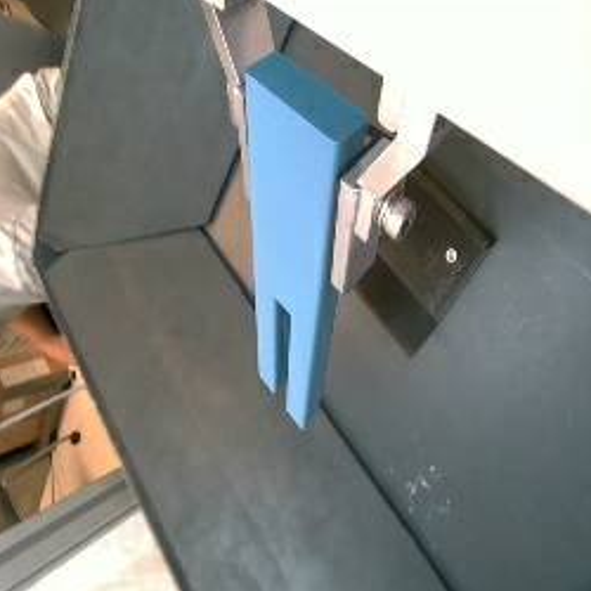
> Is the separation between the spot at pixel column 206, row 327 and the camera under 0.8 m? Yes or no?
yes
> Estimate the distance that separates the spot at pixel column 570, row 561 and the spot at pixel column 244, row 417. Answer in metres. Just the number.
0.325
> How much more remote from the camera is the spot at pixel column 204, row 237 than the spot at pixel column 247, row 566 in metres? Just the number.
0.143
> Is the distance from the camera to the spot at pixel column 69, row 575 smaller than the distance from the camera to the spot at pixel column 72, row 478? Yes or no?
yes
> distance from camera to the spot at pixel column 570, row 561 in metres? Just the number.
0.322
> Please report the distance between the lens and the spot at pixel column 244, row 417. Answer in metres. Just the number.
0.433
